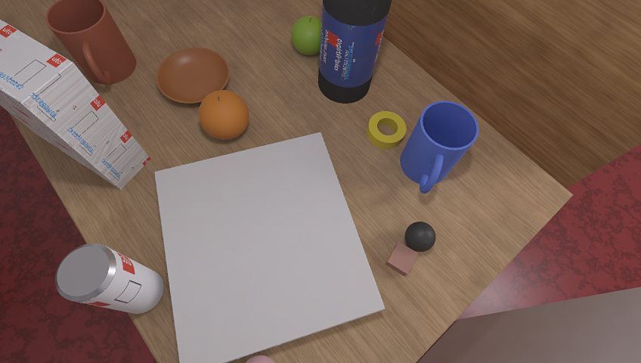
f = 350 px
How far off is the surface at <447, 180> from whoever took this picture? (Unit: millimeters) 530 mm.
Do you think the mug at <92, 39> or the can at <107, 280> is closer to the camera? The can.
What's the range from the camera to the surface at <353, 285>? (Unit: millimeters) 426 mm.
How far is the surface at <606, 314> from me, looking through this camera? (Unit: millimeters) 553 mm.
The surface at <23, 344> nearer to the lens than the surface at <414, 355>? Reply YES or NO. NO.
Give me the range from the camera to the surface at <472, 130>. (Unit: millimeters) 457 mm.
distance the can at <107, 280> and the mug at <92, 39>
(Unit: millimeters) 364 mm.
distance camera the surface at <300, 206>
(Unit: millimeters) 466 mm.
